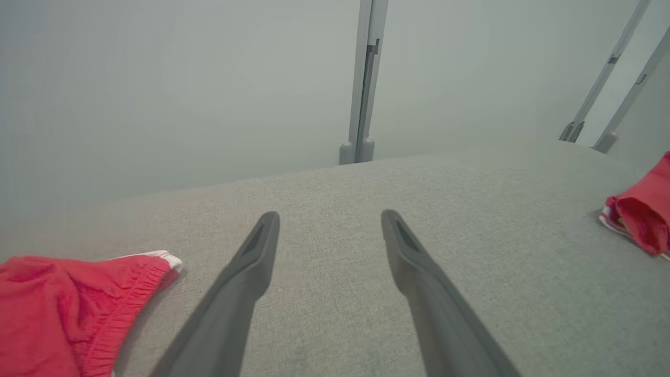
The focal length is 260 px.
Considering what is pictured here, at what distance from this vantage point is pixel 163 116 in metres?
0.558

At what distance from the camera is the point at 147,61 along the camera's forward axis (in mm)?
494

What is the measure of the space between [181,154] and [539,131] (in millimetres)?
1285

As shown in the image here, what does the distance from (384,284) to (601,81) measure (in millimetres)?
1337

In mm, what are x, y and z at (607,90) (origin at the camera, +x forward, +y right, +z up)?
(948, 1067, 359)

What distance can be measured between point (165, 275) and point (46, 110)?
0.545m

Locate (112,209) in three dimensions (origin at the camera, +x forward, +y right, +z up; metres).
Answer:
(0.317, -0.276, -0.033)

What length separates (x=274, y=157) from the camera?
70.7 centimetres

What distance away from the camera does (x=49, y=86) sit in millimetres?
458

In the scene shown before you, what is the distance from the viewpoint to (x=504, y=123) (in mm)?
948

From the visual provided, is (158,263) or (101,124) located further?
(101,124)

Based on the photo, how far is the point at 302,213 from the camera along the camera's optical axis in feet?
0.974

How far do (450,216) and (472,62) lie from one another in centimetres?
65.8

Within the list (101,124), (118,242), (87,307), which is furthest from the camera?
(101,124)

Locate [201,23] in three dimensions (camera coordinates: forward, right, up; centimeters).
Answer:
(49.1, -25.4, 30.9)

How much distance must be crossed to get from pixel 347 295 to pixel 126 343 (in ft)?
0.529

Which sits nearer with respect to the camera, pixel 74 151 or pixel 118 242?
pixel 118 242

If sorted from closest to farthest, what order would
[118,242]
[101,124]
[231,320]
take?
[231,320] < [118,242] < [101,124]

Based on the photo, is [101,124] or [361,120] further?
[361,120]

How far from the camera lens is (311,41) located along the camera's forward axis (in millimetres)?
576

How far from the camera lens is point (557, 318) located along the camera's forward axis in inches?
7.85

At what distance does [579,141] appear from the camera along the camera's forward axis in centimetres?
108.1

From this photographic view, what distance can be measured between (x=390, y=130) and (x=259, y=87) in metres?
0.408
